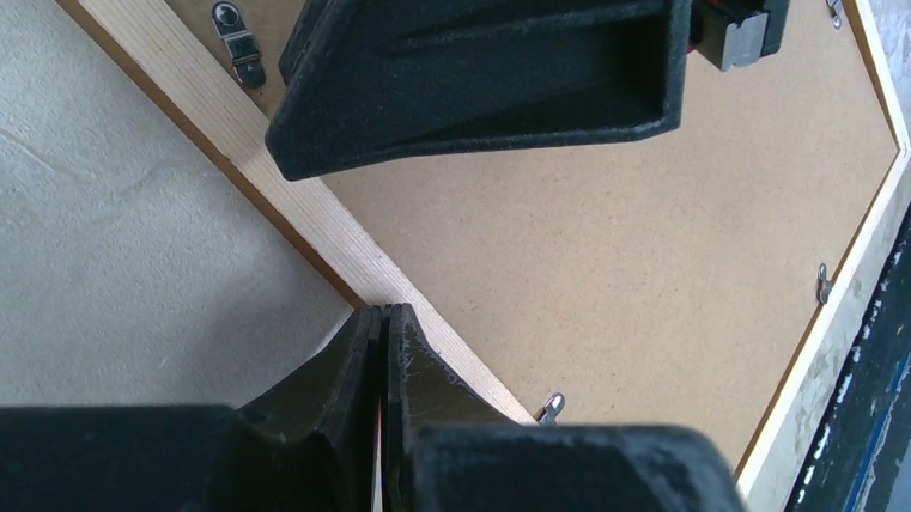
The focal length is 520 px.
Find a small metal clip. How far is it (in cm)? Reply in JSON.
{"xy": [240, 40], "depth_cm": 13.6}
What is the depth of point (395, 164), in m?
0.160
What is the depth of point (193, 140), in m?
0.138
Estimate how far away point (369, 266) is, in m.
0.156
